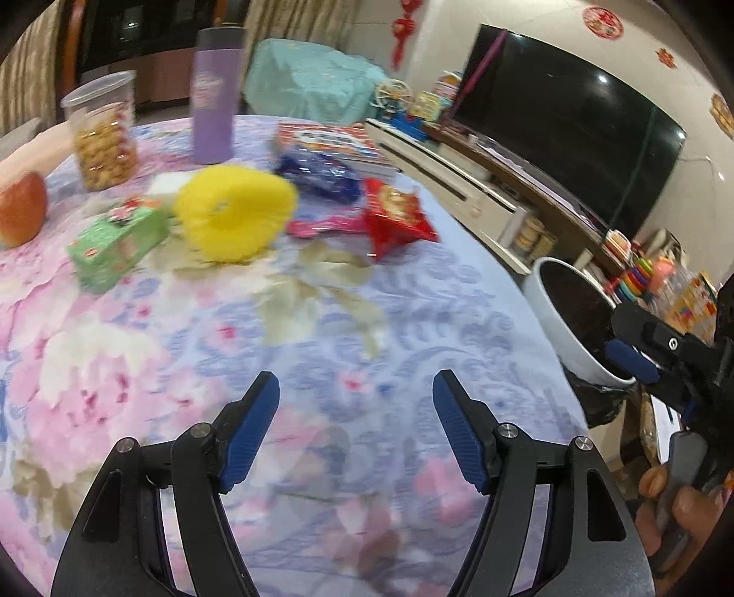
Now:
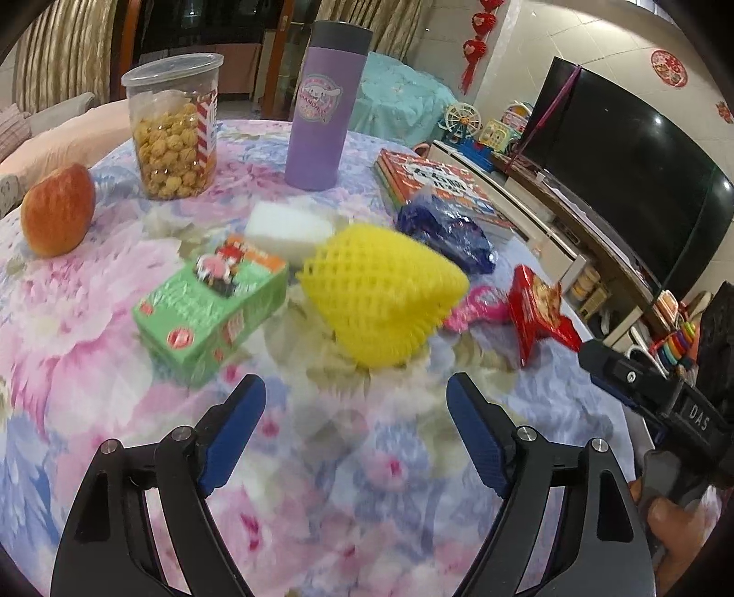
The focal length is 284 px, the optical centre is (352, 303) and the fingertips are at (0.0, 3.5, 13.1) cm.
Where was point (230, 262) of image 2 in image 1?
[130, 209]
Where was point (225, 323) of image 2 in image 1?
[120, 242]
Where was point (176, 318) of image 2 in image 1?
[90, 244]
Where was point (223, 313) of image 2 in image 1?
[118, 235]
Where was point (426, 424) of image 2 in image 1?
[263, 302]
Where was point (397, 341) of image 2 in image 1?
[233, 240]
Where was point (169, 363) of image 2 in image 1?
[90, 281]
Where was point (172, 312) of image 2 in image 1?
[88, 242]
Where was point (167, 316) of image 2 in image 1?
[85, 244]
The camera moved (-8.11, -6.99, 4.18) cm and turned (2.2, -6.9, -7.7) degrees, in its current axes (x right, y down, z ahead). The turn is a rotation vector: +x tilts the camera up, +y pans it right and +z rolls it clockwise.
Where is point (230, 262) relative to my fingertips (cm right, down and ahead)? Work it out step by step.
Match in image 1: (130, 209)
Lens distortion: too large to triangulate
Depth ≈ 15.5 cm
Right of the camera ≈ -7.2 cm
Down from the camera ≈ -2.4 cm
Offset = (right, down, depth) − fingertips = (-7.2, -2.4, 15.5) − (0.0, 3.5, 13.1) = (-7.2, -5.9, 2.4) cm
Would closing now pinch that exact spot? no
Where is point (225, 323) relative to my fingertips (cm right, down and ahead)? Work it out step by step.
Match in image 1: (120, 242)
Lens distortion: too large to triangulate
Depth ≈ 13.3 cm
Right of the camera ≈ -6.4 cm
Down from the camera ≈ 1.1 cm
Offset = (right, down, depth) − fingertips = (-6.4, 1.1, 13.3) − (0.0, 3.5, 13.1) = (-6.4, -2.4, 0.2) cm
Would closing now pinch that exact spot? no
